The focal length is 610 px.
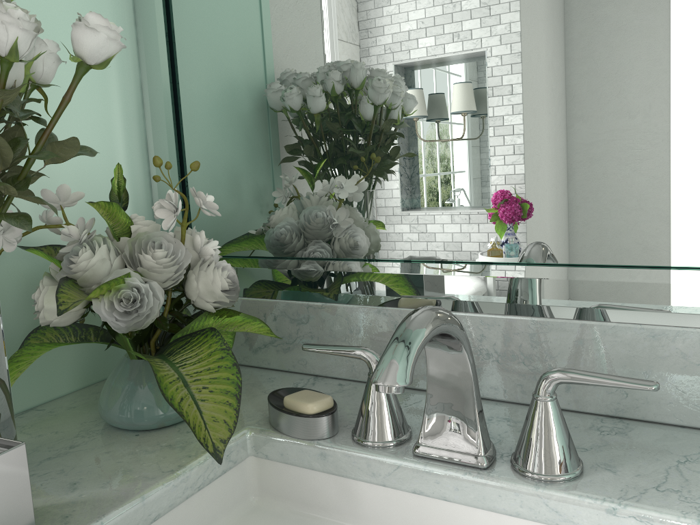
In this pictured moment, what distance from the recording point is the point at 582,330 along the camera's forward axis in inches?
33.1

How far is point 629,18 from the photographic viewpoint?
776 millimetres

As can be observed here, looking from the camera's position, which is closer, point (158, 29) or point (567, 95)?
point (567, 95)

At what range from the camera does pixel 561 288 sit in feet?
2.77

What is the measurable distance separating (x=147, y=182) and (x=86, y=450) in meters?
0.56

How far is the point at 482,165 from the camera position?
0.89 m

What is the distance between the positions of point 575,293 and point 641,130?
23cm

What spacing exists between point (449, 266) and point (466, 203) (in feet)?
0.33

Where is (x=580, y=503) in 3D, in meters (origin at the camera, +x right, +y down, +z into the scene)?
(0.25, 0.28, 0.65)

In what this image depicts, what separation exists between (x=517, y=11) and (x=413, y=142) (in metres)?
0.24

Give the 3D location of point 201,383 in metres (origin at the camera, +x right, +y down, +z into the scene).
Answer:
(-0.20, 0.19, 0.80)

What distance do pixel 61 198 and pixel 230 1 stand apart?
460 mm

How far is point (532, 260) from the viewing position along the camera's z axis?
34.5 inches

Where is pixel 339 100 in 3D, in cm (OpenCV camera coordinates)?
(-2, -22, 100)

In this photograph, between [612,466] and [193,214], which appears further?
[193,214]

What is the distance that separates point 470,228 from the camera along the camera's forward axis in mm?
916

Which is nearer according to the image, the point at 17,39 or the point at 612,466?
the point at 17,39

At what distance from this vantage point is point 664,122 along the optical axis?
2.53ft

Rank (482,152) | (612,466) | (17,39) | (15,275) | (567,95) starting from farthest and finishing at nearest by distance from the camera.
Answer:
(15,275), (482,152), (567,95), (612,466), (17,39)

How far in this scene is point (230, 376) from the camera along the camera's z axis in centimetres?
80

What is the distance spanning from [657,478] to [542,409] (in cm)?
14

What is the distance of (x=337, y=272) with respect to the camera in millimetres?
1026

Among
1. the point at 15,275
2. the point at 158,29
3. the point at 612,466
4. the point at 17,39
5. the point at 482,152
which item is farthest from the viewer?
the point at 158,29
